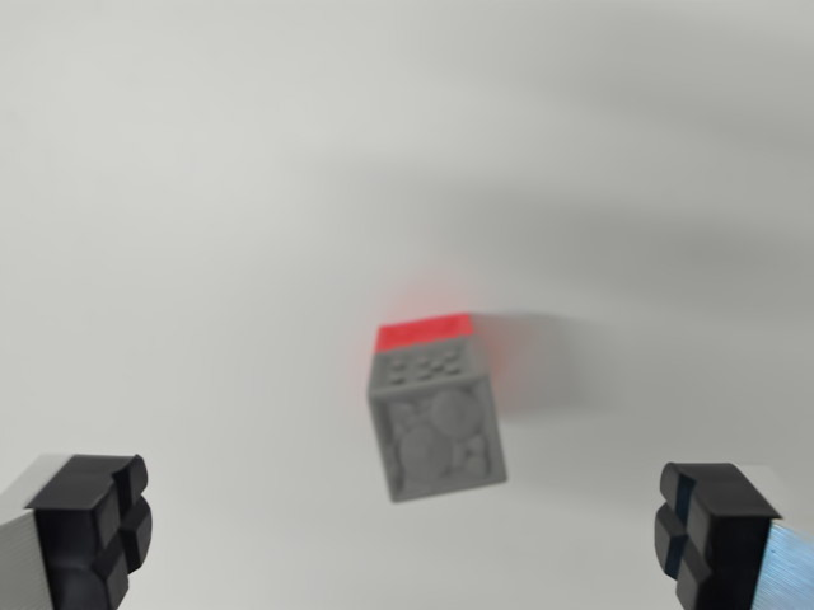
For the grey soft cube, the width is 5.2 cm.
